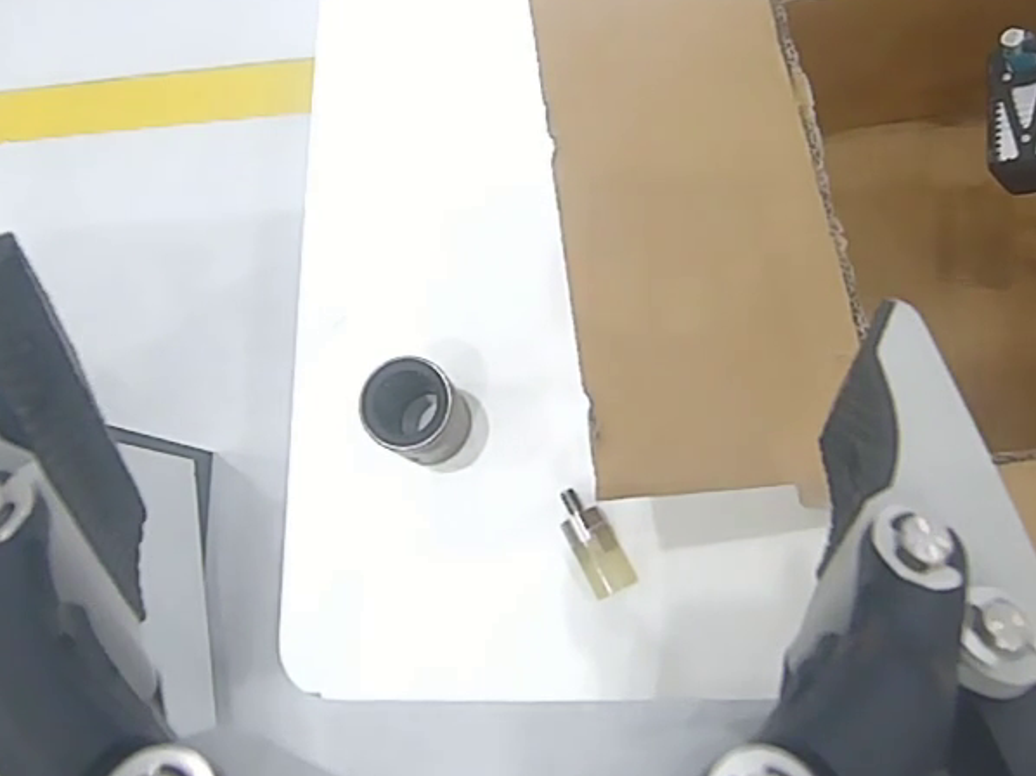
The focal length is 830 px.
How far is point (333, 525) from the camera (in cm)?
49.7
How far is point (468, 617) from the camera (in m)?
0.470
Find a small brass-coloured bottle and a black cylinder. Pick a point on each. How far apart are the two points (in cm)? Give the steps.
Small brass-coloured bottle: at (598, 555), depth ≈ 46.5 cm
Black cylinder: at (420, 413), depth ≈ 44.9 cm
Gap in the image plane ≈ 12.9 cm
Depth gap = 46.5 − 44.9 = 1.6 cm
Distance = √(gap in the image plane² + depth gap²) = √(12.9² + 1.6²) = 13.0 cm
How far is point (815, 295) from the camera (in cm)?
33.9
